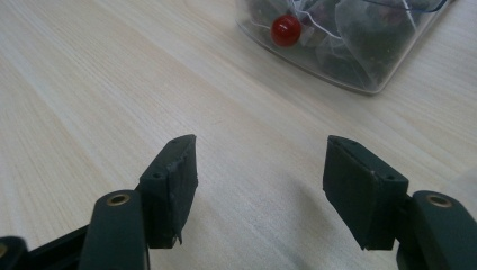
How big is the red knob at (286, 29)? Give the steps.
Physical size ≈ 1.7 cm
Opposite edges: (286, 15), (286, 46)
Size in the image = 46 − 15 = 31 px
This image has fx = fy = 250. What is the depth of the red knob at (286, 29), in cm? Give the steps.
Depth = focal length × physical size / size in the image = 250 × 1.7 / 31 = 13.7 cm
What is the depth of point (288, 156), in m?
0.129
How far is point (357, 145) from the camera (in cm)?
8.5
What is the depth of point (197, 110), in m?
0.145
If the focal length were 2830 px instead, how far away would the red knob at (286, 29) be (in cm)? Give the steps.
Depth = focal length × physical size / size in the image = 2830 × 1.7 / 31 = 155.2 cm
